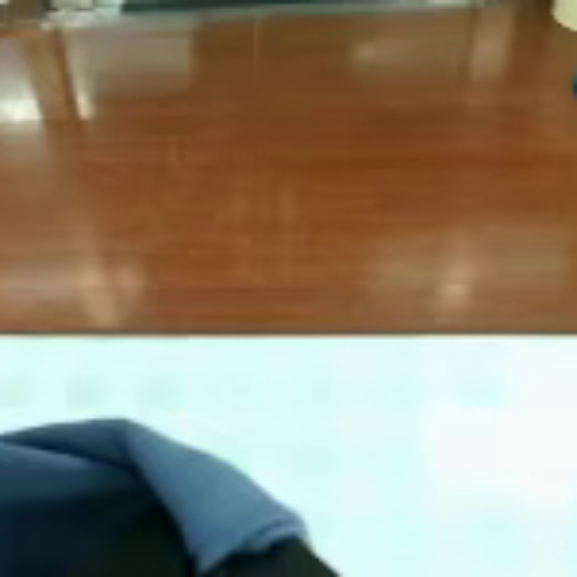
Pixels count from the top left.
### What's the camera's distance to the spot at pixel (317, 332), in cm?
80.6 centimeters

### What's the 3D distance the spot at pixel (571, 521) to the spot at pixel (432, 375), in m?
0.163 meters

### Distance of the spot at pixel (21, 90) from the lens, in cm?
111.2 centimeters

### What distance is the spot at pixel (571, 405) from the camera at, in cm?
74.0 centimeters

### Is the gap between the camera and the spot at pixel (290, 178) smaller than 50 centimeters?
Nope

